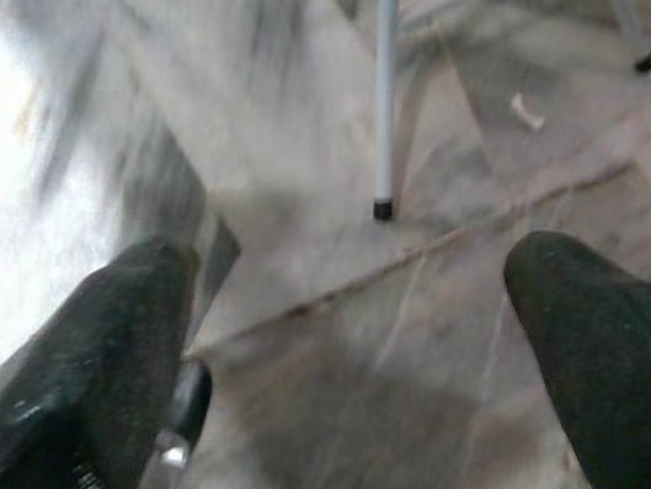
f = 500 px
Q: How far away does the spot at (390, 73) sit from the point where this was shot? [millimetres] No need to be exact.
A: 649
Q: I want to know how far the table leg located at (387, 74) is from the camera. [millimetres] No need to be exact.
A: 648
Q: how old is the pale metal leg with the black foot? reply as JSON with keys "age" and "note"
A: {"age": null, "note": "can't tell the leg's age from a photo"}
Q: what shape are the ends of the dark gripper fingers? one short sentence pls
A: The finger ends are rounded.
Q: The spot at (76, 25) or the spot at (601, 405): which one is nearer the camera?
A: spot at (601, 405)
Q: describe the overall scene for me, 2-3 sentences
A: The camera looks down at a grey-brown stone-like floor with dark seams, and the image is quite blurry. Two dark gripper fingers come in from the lower left and lower right, with a thin pale leg standing on the floor beyond them. There's a small whitish scrap on the floor at the upper right and bright glare on the left.
Q: Estimate the extra distance from the camera to the spot at (167, 123) compared with the spot at (628, 314). [millimetres] No need to be exact.
A: 620
